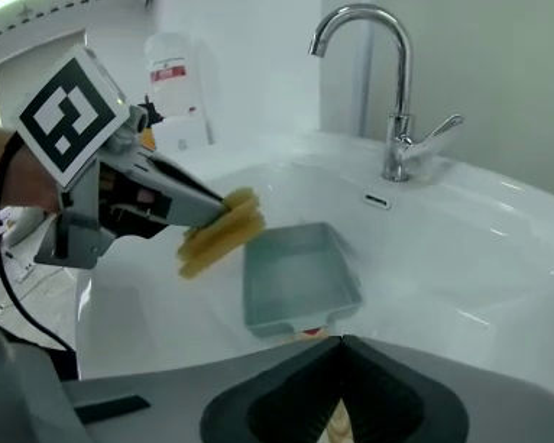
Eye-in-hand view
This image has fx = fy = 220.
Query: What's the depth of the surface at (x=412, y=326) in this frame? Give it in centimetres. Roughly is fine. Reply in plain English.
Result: Somewhere near 24 cm.
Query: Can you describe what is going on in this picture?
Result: A gripper on the left is holding a yellow sponge over a white sink. A rectangular grey-green container sits in the basin, and a bottle stands behind the sink. Part of another gripper shows along the bottom edge.
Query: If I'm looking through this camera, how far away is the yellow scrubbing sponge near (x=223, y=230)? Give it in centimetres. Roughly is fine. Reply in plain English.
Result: Looks like 22 cm.
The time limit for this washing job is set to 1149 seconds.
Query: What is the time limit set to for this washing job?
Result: 1149 seconds
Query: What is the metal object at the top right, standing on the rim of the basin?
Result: A chrome faucet
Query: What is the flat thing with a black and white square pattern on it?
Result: It is a square marker tag attached to the gripper.
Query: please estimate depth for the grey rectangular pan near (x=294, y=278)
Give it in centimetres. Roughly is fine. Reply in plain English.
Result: Close to 36 cm.
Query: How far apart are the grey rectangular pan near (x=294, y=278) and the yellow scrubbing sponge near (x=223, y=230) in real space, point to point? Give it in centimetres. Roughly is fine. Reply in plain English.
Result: Around 19 cm, point to point.
